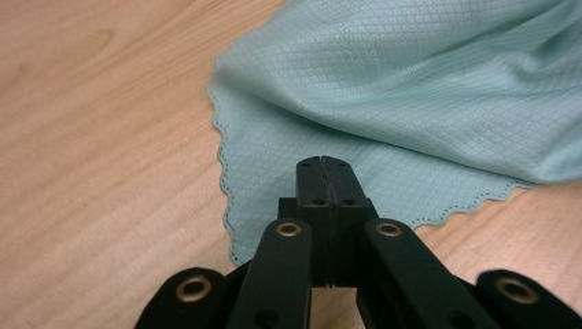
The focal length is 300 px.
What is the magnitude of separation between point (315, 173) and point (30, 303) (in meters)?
0.10

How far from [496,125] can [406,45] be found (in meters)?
0.05

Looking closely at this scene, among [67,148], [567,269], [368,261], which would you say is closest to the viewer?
[368,261]

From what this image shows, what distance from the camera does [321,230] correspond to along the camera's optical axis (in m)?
0.08

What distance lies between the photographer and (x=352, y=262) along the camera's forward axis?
0.08m

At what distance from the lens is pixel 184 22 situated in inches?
6.10

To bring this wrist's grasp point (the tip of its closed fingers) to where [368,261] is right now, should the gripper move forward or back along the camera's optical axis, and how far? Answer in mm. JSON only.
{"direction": "back", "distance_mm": 45}

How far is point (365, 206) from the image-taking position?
7.6 centimetres

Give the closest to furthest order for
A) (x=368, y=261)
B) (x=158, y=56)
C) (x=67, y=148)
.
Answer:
(x=368, y=261) < (x=67, y=148) < (x=158, y=56)

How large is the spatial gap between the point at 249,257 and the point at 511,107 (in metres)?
0.12

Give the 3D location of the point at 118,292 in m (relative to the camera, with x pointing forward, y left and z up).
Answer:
(0.101, 0.059, -0.044)

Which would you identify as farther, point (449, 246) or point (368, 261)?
point (449, 246)

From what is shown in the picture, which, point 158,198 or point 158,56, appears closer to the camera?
point 158,198

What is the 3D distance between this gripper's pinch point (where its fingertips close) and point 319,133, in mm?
24

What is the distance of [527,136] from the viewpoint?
11.9cm

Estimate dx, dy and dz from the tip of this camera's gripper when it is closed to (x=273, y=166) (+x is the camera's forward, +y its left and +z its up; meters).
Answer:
(0.007, 0.017, 0.007)

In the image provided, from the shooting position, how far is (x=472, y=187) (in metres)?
0.12

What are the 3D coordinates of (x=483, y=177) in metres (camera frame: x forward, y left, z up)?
(0.117, -0.076, -0.005)

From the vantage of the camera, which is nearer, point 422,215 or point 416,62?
point 422,215

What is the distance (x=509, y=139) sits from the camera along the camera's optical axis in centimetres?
11.9

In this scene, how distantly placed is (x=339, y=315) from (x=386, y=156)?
0.06 meters

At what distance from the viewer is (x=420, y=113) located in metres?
0.12

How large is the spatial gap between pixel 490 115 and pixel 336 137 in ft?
0.21

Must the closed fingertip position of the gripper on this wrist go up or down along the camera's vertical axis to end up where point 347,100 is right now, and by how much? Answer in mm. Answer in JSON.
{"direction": "up", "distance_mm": 35}

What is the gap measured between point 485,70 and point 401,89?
4.3cm

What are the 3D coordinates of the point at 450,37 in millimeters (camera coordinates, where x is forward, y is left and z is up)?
(130, -70, 56)

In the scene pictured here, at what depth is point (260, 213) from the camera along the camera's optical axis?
0.11m
